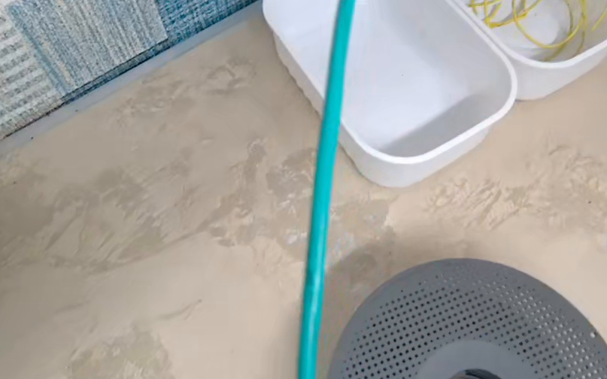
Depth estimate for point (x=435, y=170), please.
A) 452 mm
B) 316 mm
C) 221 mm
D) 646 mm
A
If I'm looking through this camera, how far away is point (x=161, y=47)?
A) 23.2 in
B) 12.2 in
A
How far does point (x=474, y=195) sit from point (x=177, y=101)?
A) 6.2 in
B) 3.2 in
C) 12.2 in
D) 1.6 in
C
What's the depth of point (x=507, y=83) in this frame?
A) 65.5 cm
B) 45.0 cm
B
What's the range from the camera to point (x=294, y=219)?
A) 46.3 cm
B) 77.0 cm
A
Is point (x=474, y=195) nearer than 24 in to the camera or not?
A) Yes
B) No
A
